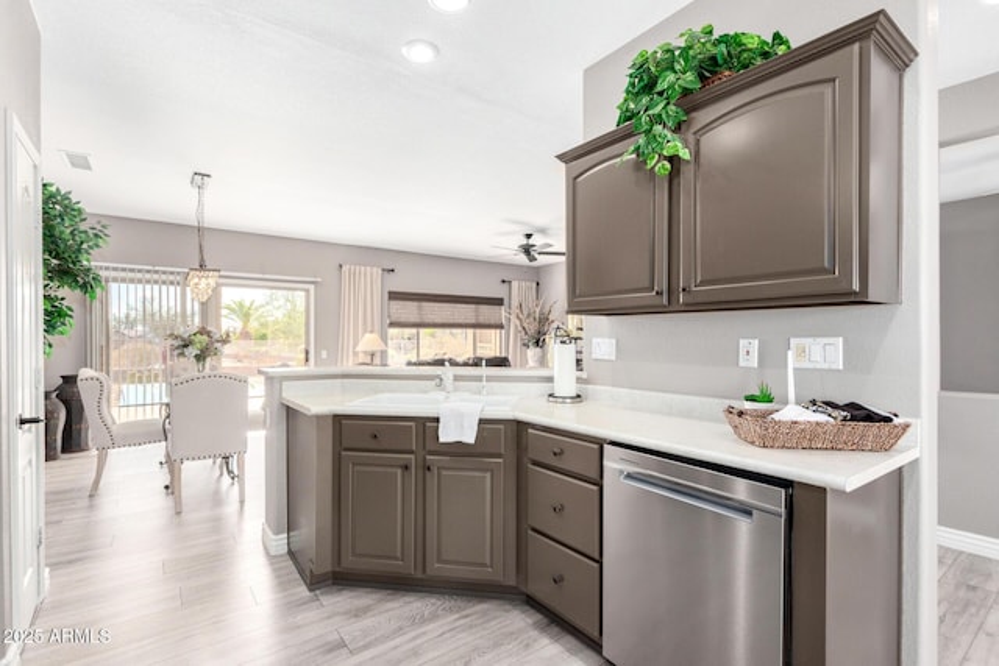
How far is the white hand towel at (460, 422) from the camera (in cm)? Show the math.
Opposite edges: (438, 422), (479, 422)
Physical span ≈ 18.6 cm
Apparent span = 479 - 438 = 41 px
Focal length ≈ 510 px
Distance = focal length * physical span / apparent span = 510 * 18.6 / 41 = 231.4 cm
